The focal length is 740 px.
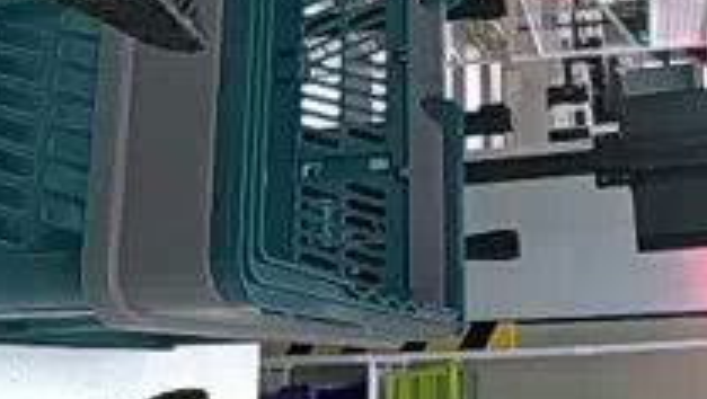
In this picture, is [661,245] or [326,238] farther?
[661,245]

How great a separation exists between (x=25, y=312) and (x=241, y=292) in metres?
0.086

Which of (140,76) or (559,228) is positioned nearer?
(140,76)

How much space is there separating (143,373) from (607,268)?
1760 mm

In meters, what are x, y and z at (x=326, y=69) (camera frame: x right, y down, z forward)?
(-0.019, -0.103, 0.600)

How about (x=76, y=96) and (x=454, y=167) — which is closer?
(x=76, y=96)

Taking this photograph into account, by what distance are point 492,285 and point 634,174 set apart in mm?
890

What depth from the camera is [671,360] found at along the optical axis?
6.431 feet

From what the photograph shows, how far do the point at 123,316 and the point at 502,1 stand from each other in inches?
67.90

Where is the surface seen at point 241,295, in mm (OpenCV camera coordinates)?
(-34, 31, 243)

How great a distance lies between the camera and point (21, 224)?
0.293 metres

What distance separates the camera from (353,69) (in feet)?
1.950

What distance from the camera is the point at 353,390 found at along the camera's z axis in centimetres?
205.5

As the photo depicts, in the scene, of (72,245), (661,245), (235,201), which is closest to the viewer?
(235,201)

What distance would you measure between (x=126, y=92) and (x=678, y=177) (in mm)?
1329

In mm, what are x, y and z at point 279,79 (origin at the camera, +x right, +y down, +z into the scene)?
(-56, -95, 608)

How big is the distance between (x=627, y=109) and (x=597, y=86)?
6.492m

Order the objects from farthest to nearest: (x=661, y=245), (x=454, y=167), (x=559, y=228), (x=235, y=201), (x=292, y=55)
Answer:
(x=559, y=228), (x=661, y=245), (x=292, y=55), (x=454, y=167), (x=235, y=201)

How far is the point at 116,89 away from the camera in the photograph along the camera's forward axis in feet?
0.856

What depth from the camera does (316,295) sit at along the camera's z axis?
0.959 feet

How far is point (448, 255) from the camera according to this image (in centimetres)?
52.7

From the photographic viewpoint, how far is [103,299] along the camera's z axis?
9.75 inches

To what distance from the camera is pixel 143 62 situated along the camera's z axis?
264 mm
